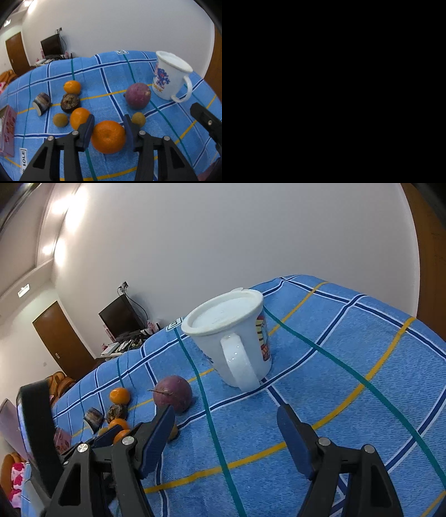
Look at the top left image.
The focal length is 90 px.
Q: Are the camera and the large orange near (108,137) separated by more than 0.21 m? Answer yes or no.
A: No
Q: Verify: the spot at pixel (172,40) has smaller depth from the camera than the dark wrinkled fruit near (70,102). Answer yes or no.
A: No
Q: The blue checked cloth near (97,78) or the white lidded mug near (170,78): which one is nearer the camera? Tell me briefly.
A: Going with the white lidded mug.
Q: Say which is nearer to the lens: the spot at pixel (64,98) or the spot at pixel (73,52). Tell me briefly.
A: The spot at pixel (64,98) is nearer the lens.
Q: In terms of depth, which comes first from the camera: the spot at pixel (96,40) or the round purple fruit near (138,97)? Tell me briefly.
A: It's the round purple fruit near (138,97).
